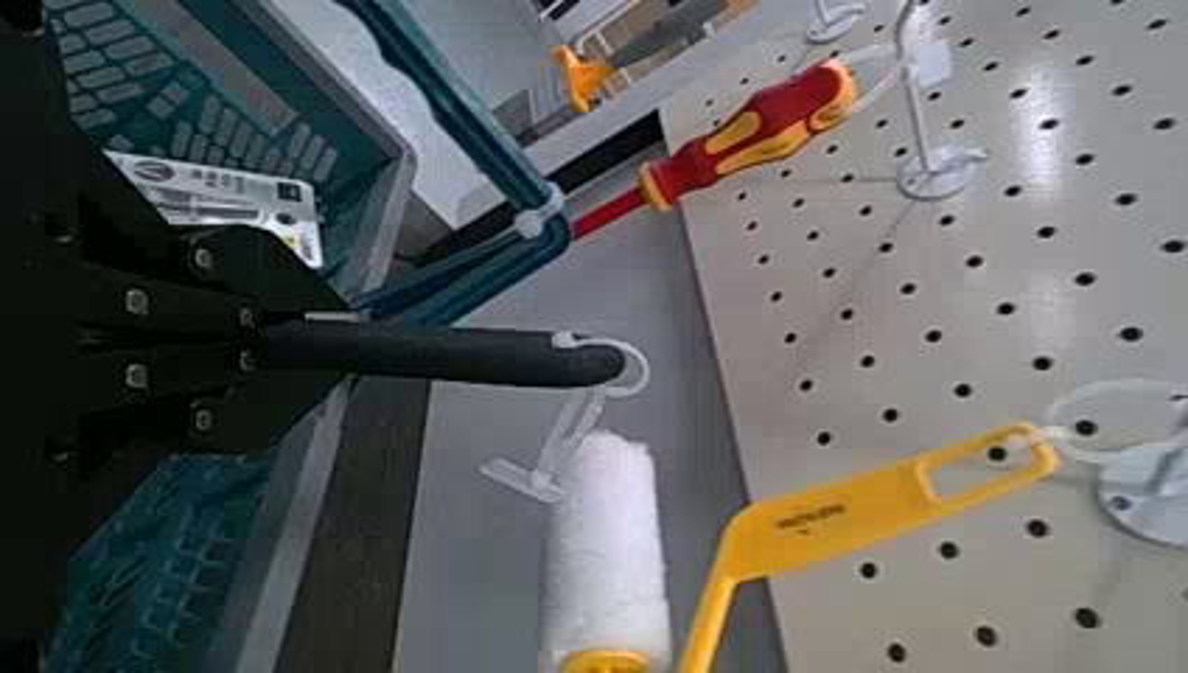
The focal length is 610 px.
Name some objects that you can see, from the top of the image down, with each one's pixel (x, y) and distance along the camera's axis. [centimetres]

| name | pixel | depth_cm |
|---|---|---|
| orange black tool | [584, 79] | 42.6 |
| teal plastic basket | [208, 82] | 31.3 |
| orange black tool | [774, 121] | 26.1 |
| white plastic hook | [934, 175] | 30.2 |
| white packaged item | [186, 194] | 29.6 |
| white pegboard | [858, 326] | 28.5 |

